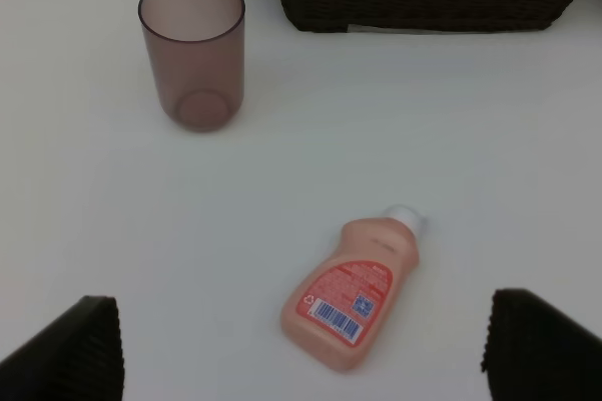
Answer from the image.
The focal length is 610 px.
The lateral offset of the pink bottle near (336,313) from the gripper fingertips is 2.7 cm to the right.
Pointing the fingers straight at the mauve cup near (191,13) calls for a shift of 6.9 cm to the left and 0.4 cm up.
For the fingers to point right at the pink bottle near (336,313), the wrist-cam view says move down.
